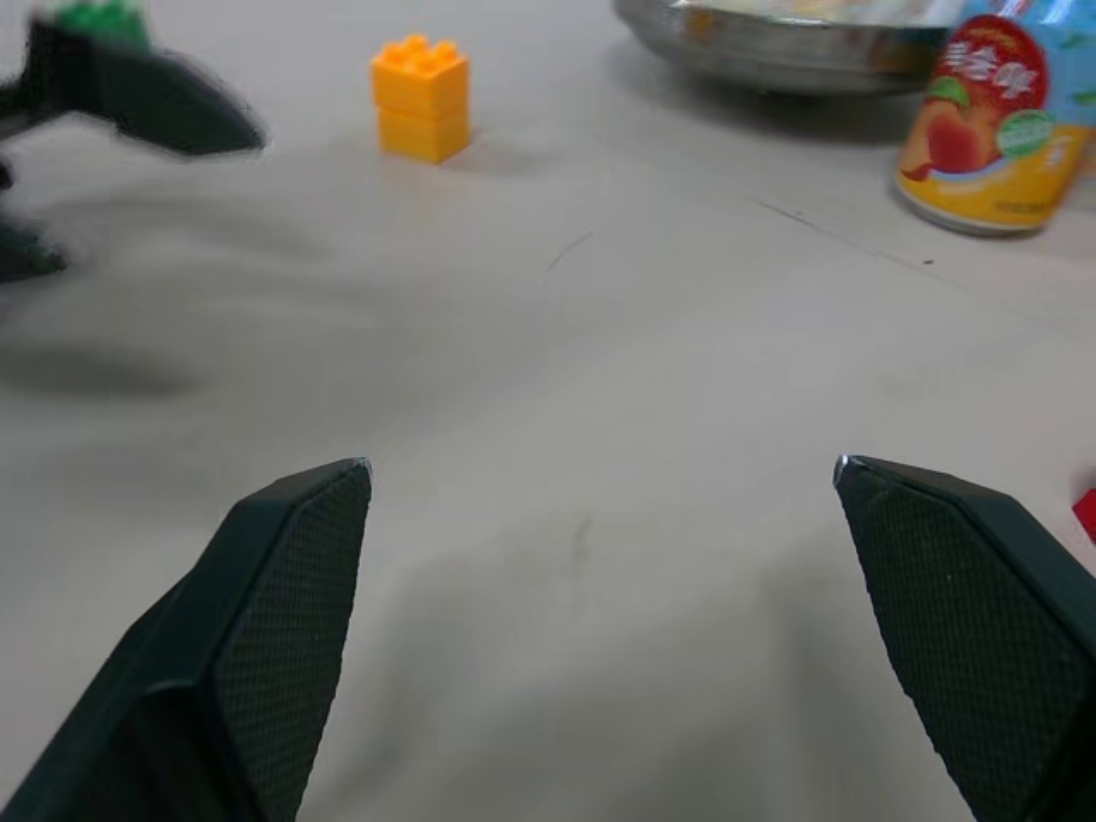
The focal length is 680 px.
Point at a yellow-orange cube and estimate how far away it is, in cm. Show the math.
Pixel: (420, 77)
Edges: (372, 76), (468, 76)
Apparent span = 468 - 372 = 96 px
Physical span ≈ 4.2 cm
Distance = focal length × physical span / apparent span = 680 × 4.2 / 96 = 29.8 cm
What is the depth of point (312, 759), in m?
0.07
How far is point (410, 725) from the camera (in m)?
0.11
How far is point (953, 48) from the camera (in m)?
0.24
